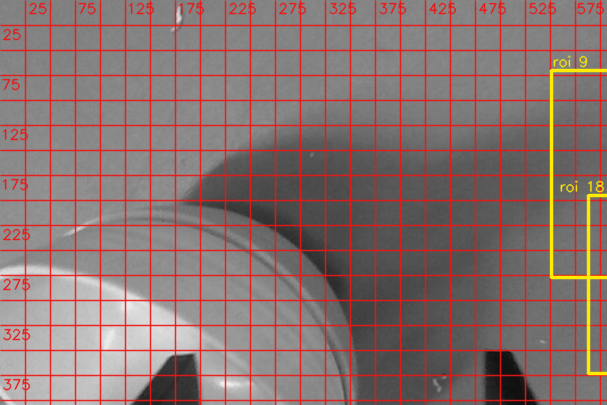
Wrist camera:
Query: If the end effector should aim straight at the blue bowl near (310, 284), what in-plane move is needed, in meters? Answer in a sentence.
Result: You point straight at the blue bowl near (310, 284) after moving 0.011 meters left and 0.020 meters up.
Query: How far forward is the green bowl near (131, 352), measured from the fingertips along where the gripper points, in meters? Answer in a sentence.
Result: Along the gripper's pointing direction, the green bowl near (131, 352) lies ahead of the fingertips by 0.055 meters.
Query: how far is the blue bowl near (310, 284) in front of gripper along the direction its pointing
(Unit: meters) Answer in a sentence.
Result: Along the gripper's pointing direction, the blue bowl near (310, 284) lies ahead of the fingertips by 0.018 meters.
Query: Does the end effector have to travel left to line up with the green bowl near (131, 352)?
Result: yes
